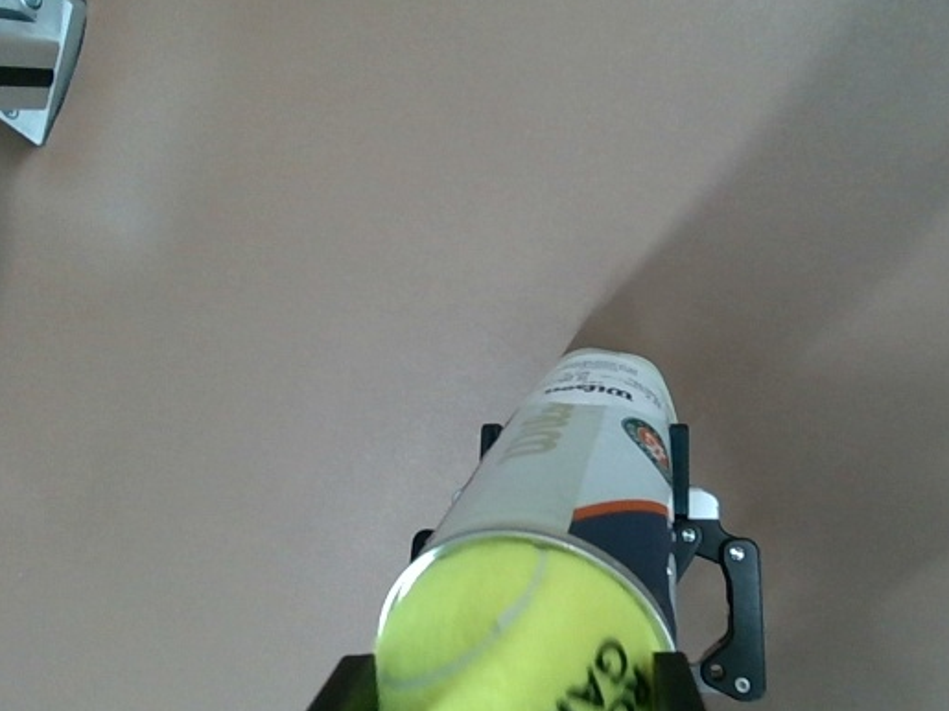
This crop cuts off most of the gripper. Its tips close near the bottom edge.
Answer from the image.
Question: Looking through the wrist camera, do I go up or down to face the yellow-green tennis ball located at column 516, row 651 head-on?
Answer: Up.

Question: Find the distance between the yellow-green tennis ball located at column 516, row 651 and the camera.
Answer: 0.141 m.

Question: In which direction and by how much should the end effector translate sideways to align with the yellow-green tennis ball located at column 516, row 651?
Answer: Right by 0.002 m.

